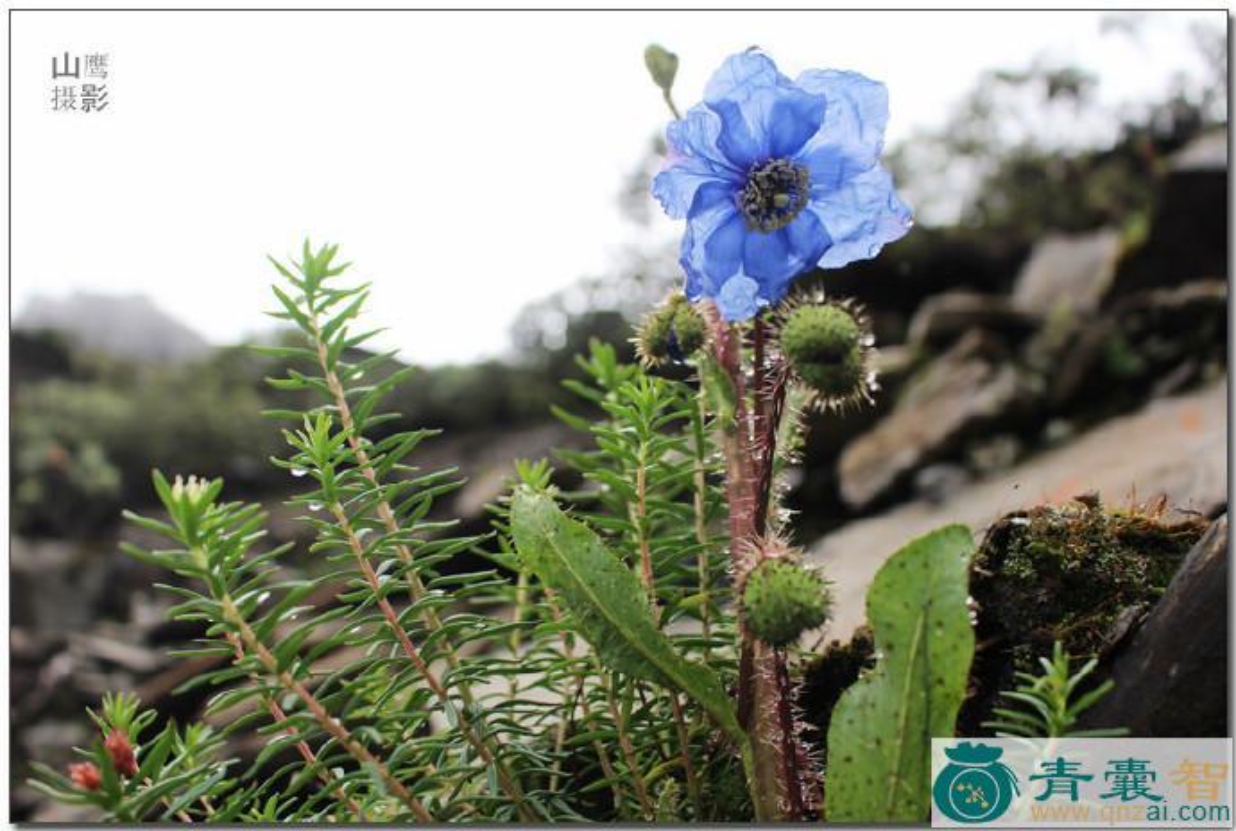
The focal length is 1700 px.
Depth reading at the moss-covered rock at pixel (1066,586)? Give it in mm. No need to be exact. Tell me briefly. The estimated depth of the moss-covered rock at pixel (1066,586) from the camera is 761 millimeters.
